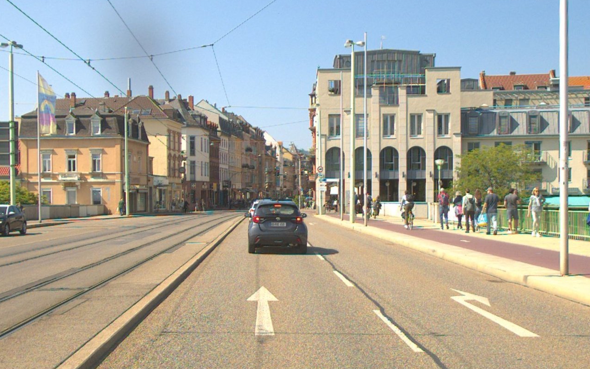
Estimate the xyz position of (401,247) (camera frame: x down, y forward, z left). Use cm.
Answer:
(201, 2504, -356)

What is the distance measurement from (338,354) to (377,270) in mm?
9324

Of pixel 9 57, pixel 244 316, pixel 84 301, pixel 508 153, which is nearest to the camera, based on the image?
pixel 244 316

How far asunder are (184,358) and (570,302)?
6.83 m

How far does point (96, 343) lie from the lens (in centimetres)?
739

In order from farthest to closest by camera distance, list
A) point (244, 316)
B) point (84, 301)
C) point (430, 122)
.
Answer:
point (430, 122) > point (84, 301) > point (244, 316)

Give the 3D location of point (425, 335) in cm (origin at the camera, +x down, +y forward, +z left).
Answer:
(167, 860, -151)

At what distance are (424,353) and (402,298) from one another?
4.32m

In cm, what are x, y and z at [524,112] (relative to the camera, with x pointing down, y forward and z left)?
(-721, 7977, -2426)

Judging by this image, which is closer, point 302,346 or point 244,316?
point 302,346

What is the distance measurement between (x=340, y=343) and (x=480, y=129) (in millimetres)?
75055

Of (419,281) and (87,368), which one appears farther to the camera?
(419,281)

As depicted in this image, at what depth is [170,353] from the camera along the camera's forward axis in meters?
7.46

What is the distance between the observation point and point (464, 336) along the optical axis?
8525mm

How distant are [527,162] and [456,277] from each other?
60.1 m

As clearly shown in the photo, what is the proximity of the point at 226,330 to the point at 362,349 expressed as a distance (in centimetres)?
179

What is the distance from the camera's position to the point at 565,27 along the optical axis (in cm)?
1375

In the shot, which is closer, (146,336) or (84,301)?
(146,336)

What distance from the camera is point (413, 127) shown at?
79625mm

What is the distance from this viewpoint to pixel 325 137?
79185 millimetres

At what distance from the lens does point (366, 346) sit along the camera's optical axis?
26.0 feet

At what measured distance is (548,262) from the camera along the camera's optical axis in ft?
53.1

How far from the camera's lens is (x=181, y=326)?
9043 mm
